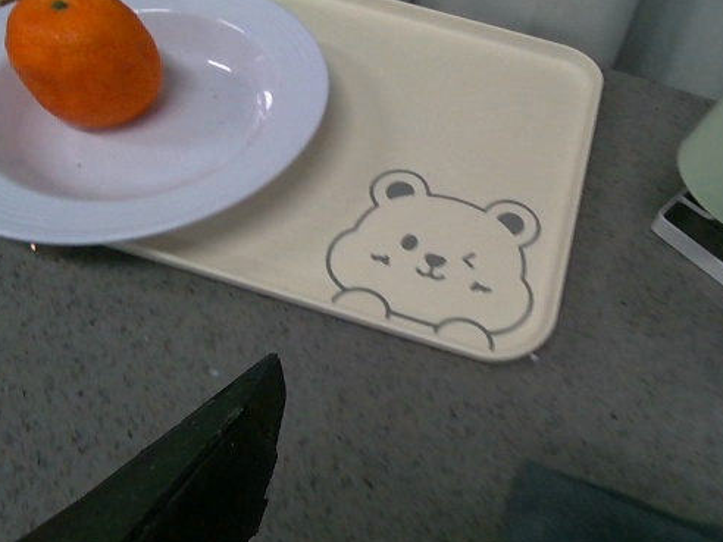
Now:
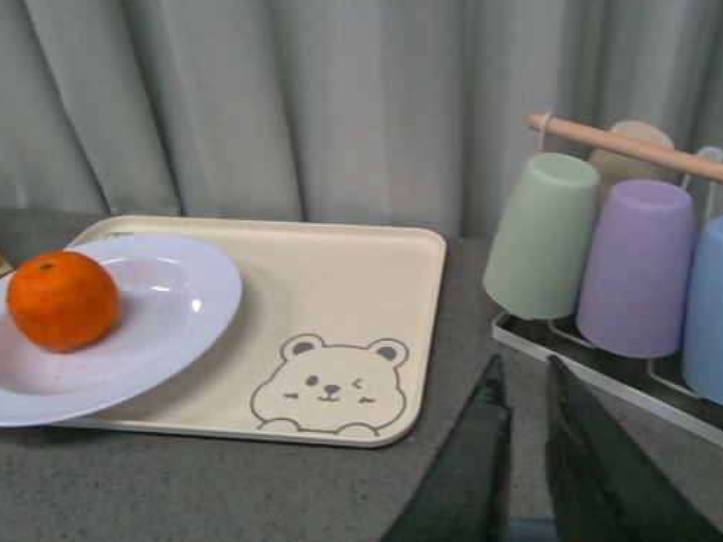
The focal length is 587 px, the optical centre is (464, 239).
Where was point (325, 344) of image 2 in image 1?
[429, 191]
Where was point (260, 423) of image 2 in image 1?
[338, 291]
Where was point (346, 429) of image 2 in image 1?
[450, 325]
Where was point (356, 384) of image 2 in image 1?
[467, 260]
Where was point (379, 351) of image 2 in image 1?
[502, 218]
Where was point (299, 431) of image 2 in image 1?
[388, 314]
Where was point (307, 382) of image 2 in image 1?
[403, 243]
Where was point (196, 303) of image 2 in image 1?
[265, 96]
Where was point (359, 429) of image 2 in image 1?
[467, 329]
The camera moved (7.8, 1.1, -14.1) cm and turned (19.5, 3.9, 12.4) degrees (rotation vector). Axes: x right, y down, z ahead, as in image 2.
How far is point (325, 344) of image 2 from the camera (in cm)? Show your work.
In image 1: (429, 191)
Lens distortion: small
Corrected for the turn = (429, 191) rotated by (-19.5, -3.9, -12.4) degrees = (399, 407)
Disparity in x = 399 − 325 = 74 px
Pixels from centre = 399 − 464 = -65 px
Depth = (focal length × move right − pixels from centre × move ahead) ÷ disparity = (587 × 7.8 − (-65) × (-14.1)) ÷ 74 = (4578.6 − 916.5) ÷ 74 = 3662.1 ÷ 74 = 49.5 cm
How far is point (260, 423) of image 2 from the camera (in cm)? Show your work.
In image 1: (338, 291)
Lens distortion: small
Corrected for the turn = (338, 291) rotated by (-19.5, -3.9, -12.4) degrees = (319, 544)
Disparity in y = 544 − 423 = 121 px
Pixels from centre = 544 − 239 = 305 px
Depth = (focal length × move down − pixels from centre × move ahead) ÷ disparity = (587 × 1.1 − 305 × (-14.1)) ÷ 121 = (645.7 − (-4300.5)) ÷ 121 = 4946.2 ÷ 121 = 40.9 cm
